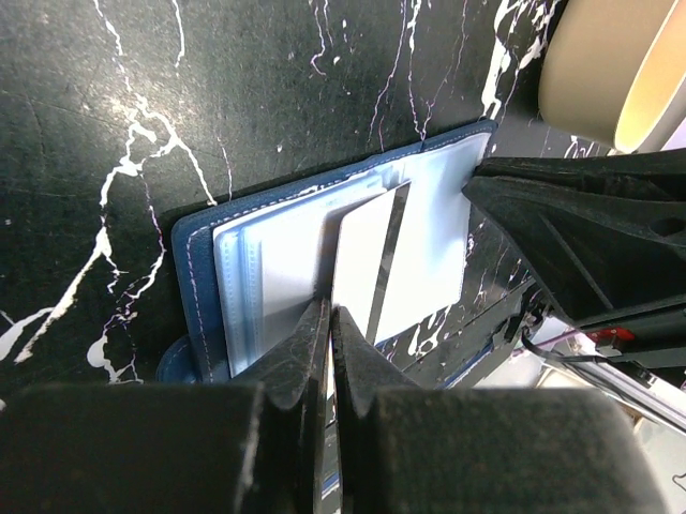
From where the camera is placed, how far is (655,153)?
0.16 metres

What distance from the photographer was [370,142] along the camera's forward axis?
144 mm

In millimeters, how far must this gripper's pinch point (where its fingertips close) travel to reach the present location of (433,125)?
84

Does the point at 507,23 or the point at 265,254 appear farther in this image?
the point at 507,23

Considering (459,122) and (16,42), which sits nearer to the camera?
(16,42)

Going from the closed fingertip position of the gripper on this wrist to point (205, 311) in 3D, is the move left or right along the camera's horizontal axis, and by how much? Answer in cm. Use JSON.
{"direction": "left", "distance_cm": 3.6}

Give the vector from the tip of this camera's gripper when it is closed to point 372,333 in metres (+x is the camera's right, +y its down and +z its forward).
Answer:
(0.019, 0.016, 0.050)

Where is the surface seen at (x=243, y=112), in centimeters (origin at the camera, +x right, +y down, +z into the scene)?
(-2.3, -3.7, 10.5)

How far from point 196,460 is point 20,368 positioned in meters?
0.09

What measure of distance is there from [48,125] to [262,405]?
7.3 centimetres

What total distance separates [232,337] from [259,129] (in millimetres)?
65

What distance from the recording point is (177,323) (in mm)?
123

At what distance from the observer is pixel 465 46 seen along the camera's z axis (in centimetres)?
15.5

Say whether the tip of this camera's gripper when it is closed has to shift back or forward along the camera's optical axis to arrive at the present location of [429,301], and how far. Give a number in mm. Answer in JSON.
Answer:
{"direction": "forward", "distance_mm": 84}

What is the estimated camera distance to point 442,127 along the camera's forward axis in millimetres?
170

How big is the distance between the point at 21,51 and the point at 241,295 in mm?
77

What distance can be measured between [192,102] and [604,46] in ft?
0.57

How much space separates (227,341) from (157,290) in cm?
3.0

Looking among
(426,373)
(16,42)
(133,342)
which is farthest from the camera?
(426,373)

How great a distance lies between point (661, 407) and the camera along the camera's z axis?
0.68m

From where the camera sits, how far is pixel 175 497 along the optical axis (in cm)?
2.9

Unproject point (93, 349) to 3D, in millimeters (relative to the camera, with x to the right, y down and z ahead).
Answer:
(-63, 23, 108)

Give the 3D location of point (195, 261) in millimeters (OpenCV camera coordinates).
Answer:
(-38, 1, 113)

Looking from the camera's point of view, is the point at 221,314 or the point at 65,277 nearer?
the point at 65,277

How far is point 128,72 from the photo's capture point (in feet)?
0.27

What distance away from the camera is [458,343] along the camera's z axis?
13.12 inches

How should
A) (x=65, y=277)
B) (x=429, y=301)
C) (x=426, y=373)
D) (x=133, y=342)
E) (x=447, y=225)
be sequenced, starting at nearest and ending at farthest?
1. (x=65, y=277)
2. (x=133, y=342)
3. (x=447, y=225)
4. (x=429, y=301)
5. (x=426, y=373)
